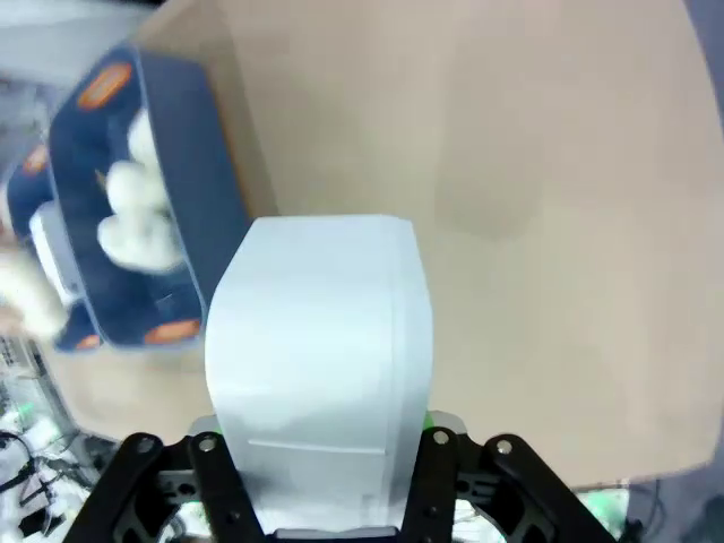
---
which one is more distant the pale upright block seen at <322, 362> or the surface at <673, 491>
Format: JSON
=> {"value": "surface at <673, 491>"}
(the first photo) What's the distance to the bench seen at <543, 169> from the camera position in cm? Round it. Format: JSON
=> {"value_cm": 26}
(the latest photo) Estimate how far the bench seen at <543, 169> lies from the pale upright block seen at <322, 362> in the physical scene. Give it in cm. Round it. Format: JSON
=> {"value_cm": 25}
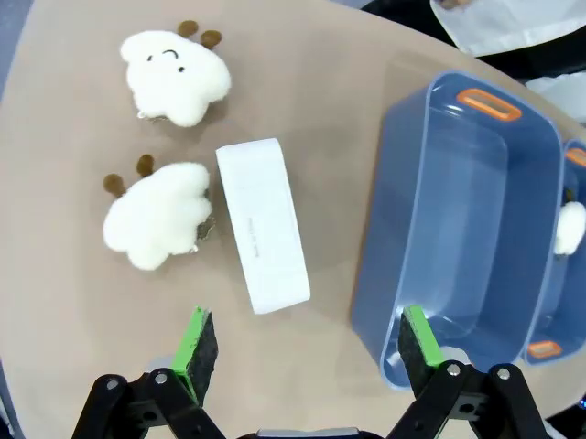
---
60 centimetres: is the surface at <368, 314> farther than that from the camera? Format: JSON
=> {"value": false}
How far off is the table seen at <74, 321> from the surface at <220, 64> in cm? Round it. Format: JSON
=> {"value_cm": 29}
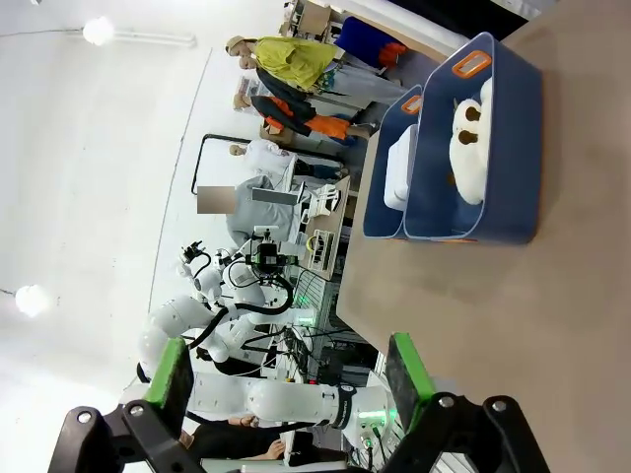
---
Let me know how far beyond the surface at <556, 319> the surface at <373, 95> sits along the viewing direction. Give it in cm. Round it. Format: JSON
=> {"value_cm": 256}
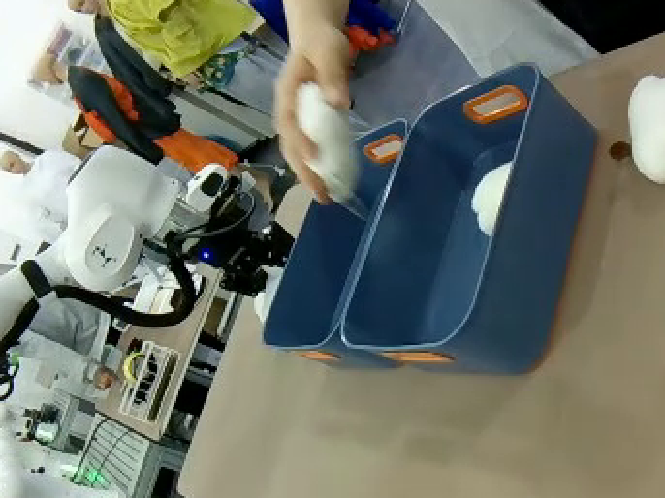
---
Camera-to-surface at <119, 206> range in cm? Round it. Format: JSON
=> {"value_cm": 84}
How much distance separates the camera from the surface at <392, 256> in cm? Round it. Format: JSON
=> {"value_cm": 72}
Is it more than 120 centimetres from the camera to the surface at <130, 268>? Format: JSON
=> {"value": false}
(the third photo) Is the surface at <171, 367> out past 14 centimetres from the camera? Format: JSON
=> {"value": false}
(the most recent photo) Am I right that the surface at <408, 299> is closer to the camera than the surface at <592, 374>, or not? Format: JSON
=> {"value": false}
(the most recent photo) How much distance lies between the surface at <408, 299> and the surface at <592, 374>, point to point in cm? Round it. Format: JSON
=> {"value_cm": 25}
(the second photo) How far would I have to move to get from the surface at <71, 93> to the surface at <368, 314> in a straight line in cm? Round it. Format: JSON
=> {"value_cm": 36}
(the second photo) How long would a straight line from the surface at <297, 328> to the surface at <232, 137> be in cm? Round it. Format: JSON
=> {"value_cm": 20}
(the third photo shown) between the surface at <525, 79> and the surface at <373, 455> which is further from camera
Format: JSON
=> {"value": "surface at <373, 455>"}
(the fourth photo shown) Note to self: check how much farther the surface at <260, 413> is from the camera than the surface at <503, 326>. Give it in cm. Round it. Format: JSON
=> {"value_cm": 46}
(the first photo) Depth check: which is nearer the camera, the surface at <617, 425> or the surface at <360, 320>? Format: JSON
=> {"value": "surface at <360, 320>"}
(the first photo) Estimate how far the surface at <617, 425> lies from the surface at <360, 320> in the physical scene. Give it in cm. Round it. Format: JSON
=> {"value_cm": 33}
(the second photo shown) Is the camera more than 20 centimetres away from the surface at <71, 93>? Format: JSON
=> {"value": true}
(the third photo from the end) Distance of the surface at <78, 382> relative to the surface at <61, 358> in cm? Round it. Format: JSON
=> {"value_cm": 3}
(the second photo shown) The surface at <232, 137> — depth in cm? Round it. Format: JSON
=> {"value_cm": 30}
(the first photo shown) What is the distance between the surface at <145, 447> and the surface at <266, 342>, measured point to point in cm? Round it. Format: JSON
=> {"value_cm": 5}
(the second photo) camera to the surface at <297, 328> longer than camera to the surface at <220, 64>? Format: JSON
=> {"value": true}
